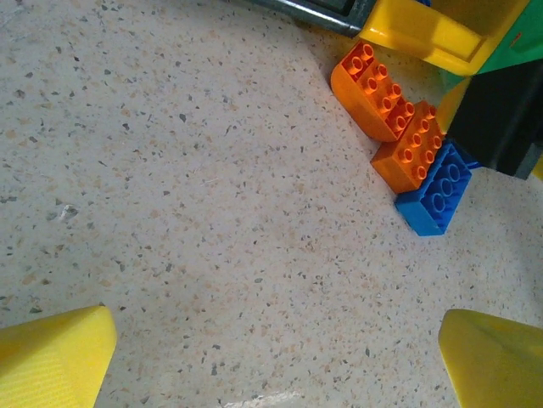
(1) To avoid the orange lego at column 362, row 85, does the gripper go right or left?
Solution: left
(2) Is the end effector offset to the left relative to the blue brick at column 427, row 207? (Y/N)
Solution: Y
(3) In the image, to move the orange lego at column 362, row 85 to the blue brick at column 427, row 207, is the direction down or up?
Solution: down
